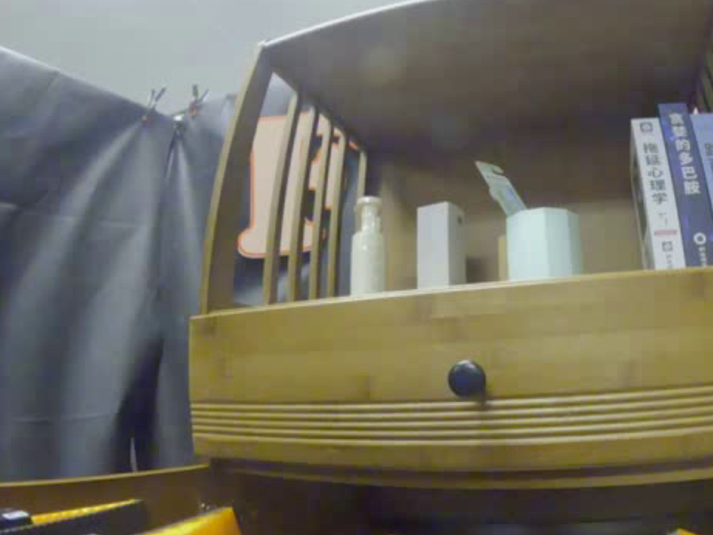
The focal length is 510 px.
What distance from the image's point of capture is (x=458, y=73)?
680 mm

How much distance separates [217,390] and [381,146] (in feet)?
2.064

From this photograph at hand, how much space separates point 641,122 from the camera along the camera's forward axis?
537 mm

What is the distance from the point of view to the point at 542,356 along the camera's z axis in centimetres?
29.8

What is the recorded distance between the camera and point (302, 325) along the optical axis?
388mm

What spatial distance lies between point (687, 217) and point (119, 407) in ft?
2.870

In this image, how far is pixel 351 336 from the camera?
0.365 metres

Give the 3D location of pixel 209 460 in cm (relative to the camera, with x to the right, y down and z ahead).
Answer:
(-14.4, 18.2, 40.5)

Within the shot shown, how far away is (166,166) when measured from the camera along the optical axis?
1043 millimetres

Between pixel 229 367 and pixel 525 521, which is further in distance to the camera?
pixel 525 521

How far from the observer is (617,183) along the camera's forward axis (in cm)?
67.2

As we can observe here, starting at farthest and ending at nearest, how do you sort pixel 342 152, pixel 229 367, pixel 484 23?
pixel 342 152 → pixel 484 23 → pixel 229 367

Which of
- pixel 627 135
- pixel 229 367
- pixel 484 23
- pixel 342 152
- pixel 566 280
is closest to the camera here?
pixel 566 280

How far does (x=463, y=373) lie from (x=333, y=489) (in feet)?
1.191

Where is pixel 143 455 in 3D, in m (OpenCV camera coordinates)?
(-0.399, 0.333, 0.758)

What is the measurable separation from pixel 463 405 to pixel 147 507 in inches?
10.69

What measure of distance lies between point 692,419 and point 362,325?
9.48 inches

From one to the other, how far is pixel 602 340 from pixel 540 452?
3.63 inches

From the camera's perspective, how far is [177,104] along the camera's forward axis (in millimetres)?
1200

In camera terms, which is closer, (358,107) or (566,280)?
(566,280)

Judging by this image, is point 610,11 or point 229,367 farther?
point 610,11

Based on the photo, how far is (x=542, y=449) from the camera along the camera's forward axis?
27.6 centimetres

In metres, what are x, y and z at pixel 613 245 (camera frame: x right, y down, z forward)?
(0.363, -0.045, 0.644)
